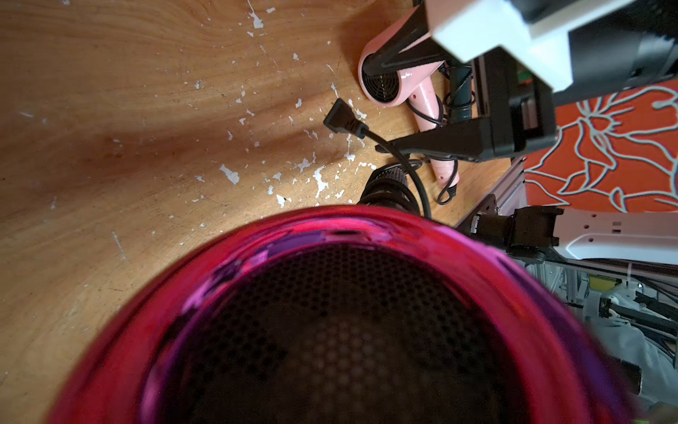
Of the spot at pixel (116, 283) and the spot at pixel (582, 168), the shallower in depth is the spot at pixel (116, 283).
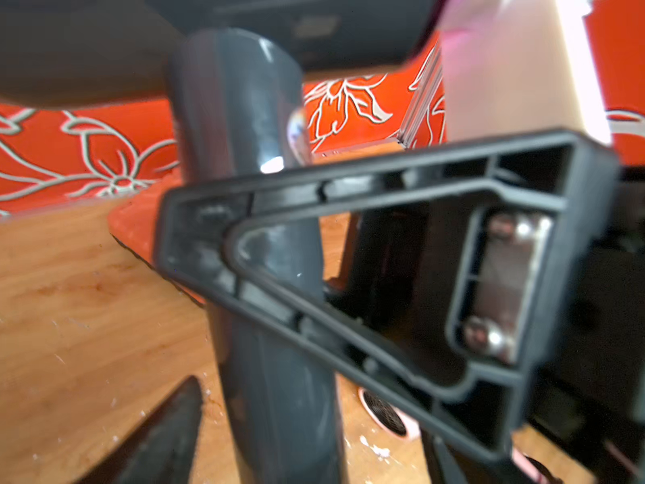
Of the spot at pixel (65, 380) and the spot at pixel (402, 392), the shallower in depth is the spot at pixel (402, 392).
